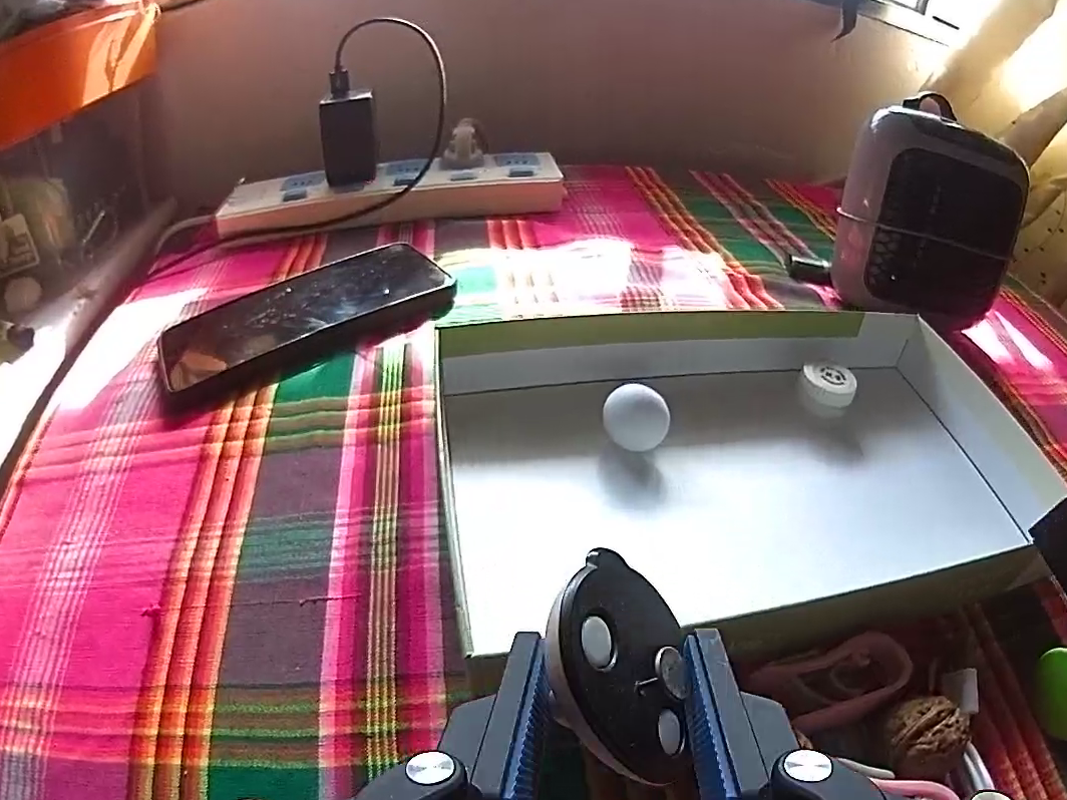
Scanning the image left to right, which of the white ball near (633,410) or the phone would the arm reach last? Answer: the white ball
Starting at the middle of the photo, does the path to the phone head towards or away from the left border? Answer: towards
